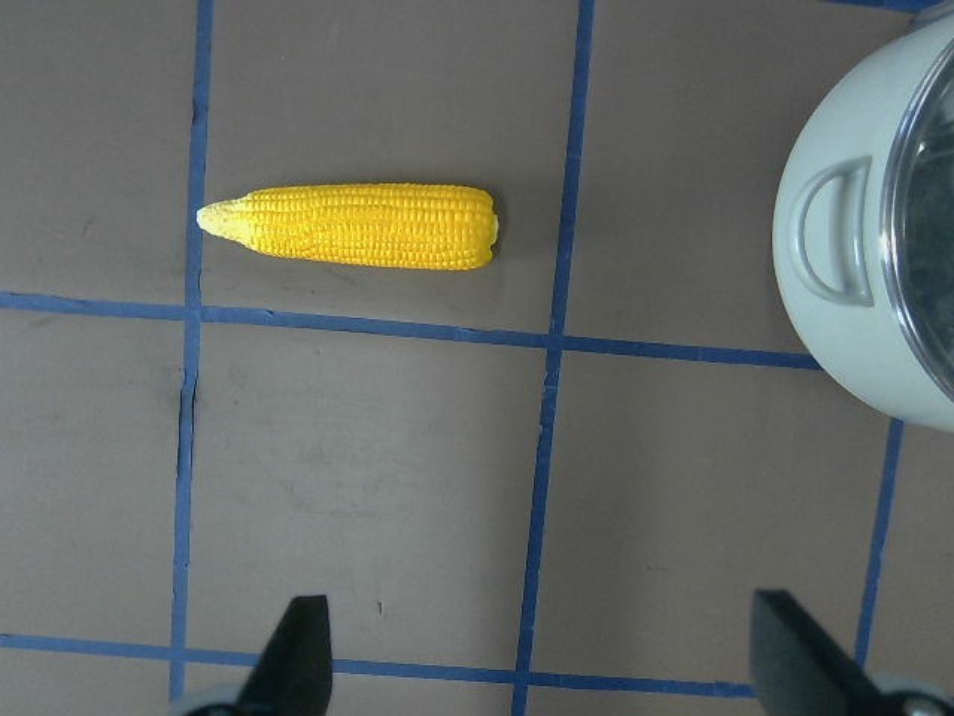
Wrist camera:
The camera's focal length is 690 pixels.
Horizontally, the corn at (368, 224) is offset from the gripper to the left.
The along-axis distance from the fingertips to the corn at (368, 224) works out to 25.6 centimetres.
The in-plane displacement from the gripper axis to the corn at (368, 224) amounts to 7.8 centimetres left and 11.1 centimetres up.
